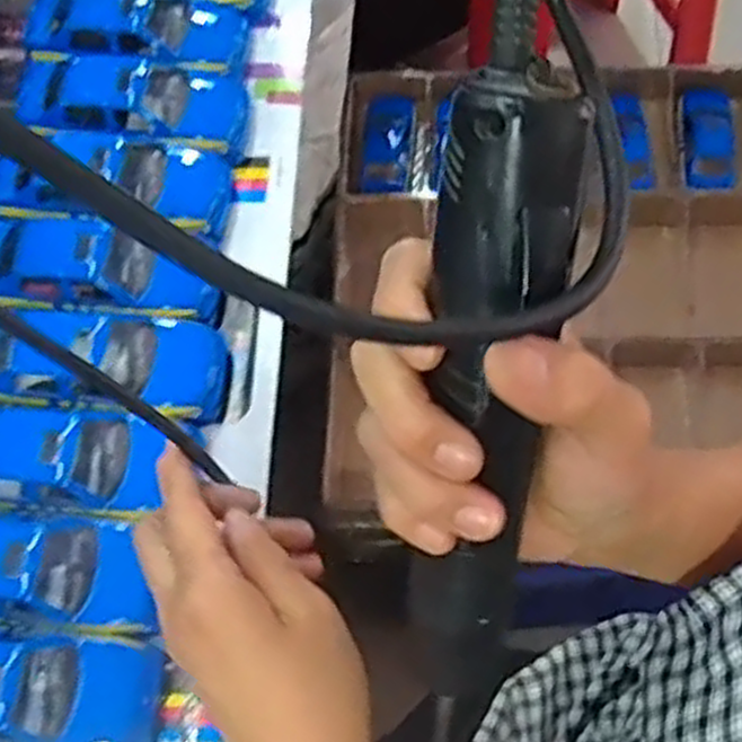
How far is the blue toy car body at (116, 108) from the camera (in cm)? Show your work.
Opposite edges: (18, 83), (249, 116)
Physical size ≈ 13.2 cm
Size in pixels = sqrt((249 - 18)^2 + (116 - 83)^2) = 233 px
Focal length ≈ 910 px
Distance from the camera = focal length * physical size / size in pixels = 910 * 13.2 / 233 = 51.6 cm
